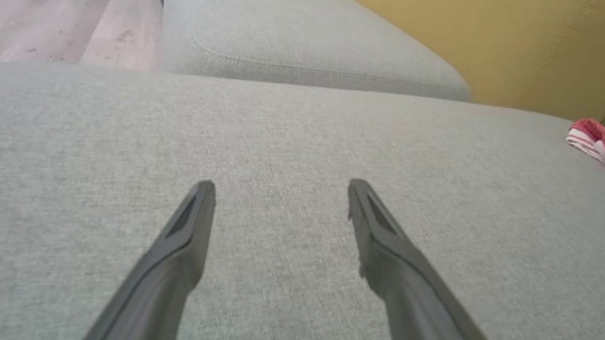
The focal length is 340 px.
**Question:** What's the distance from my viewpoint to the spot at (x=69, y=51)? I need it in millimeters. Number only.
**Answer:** 1042

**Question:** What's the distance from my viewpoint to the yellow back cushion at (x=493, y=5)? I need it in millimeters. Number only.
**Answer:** 686

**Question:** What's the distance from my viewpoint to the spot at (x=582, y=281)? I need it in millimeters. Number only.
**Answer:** 189

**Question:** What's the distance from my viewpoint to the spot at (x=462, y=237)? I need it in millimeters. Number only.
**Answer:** 190

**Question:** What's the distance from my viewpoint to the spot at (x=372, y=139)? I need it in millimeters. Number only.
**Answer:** 258

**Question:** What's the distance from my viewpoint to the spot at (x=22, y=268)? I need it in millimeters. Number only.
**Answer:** 113

